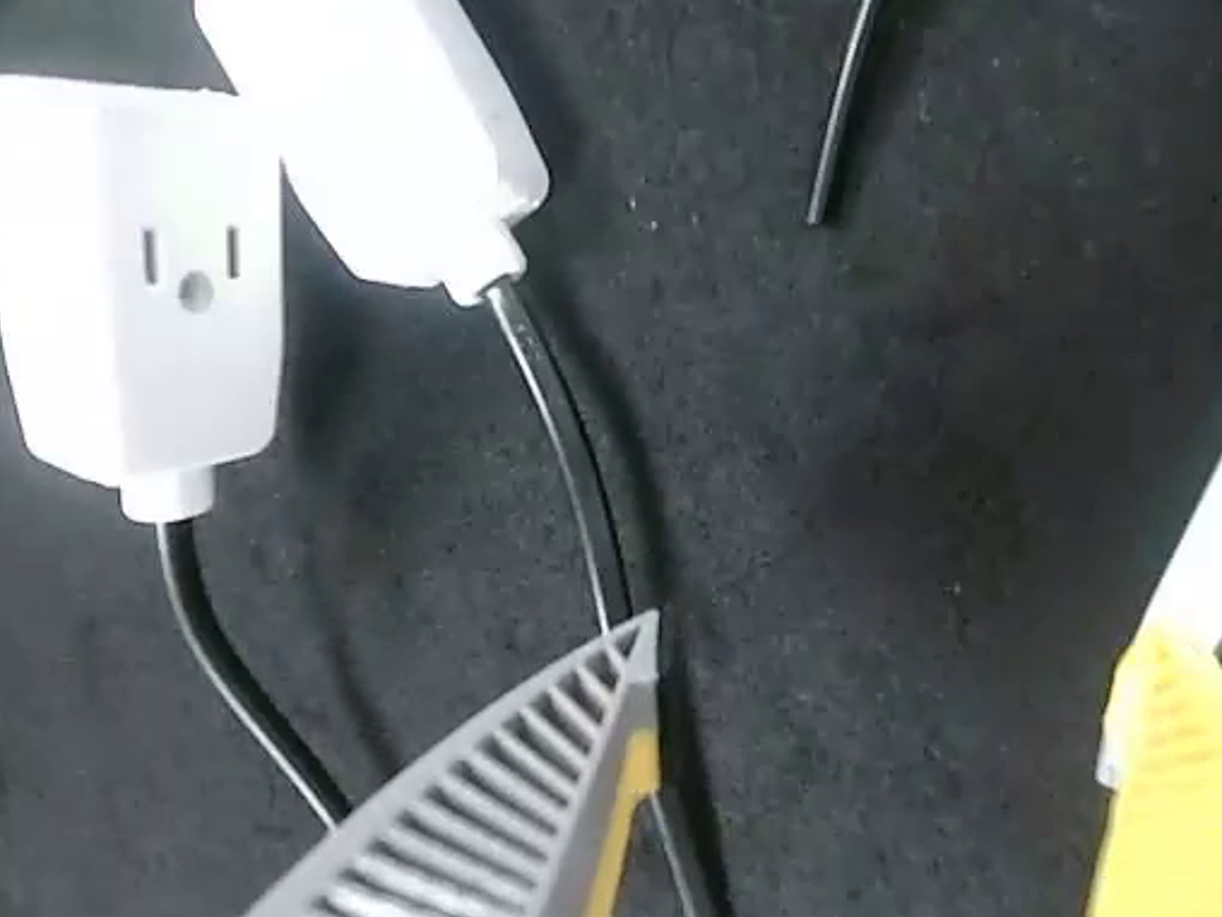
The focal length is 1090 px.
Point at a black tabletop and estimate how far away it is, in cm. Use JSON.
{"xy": [992, 275], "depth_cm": 14.0}
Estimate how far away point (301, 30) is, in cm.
15.4
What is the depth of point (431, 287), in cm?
16.5
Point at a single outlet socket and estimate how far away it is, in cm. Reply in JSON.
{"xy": [138, 275], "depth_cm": 15.7}
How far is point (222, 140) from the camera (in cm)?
16.0
